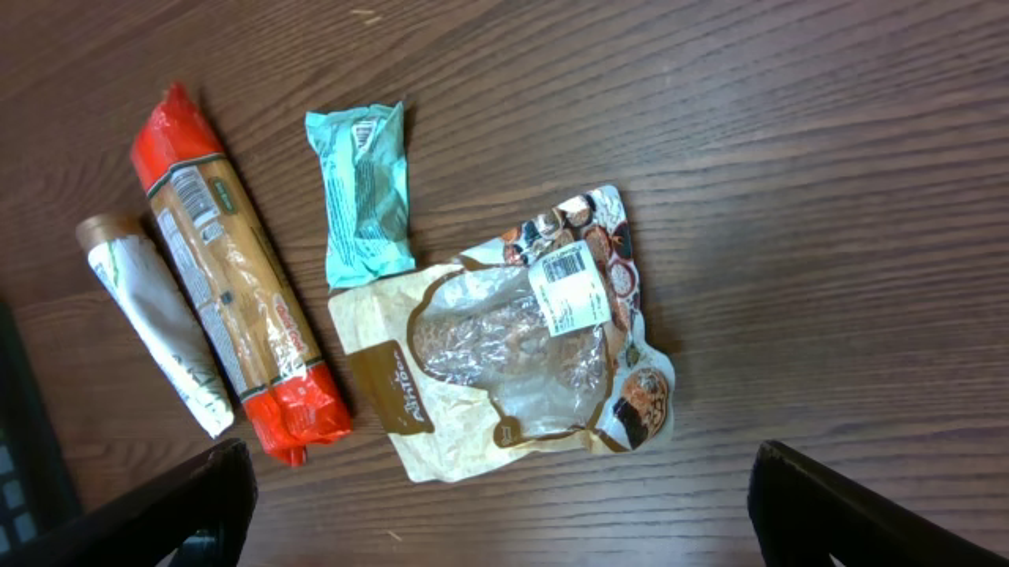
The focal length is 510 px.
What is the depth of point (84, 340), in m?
0.527
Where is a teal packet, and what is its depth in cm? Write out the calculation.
Pixel: (355, 136)
Edges: (353, 109), (373, 279)
Size in the image = sqrt((373 - 353)^2 + (279 - 109)^2) = 171 px
Actual size: about 11.5 cm
Distance from the camera = focal length * actual size / size in the image = 510 * 11.5 / 171 = 34.3 cm
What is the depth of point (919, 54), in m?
0.248
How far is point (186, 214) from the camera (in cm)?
39.3
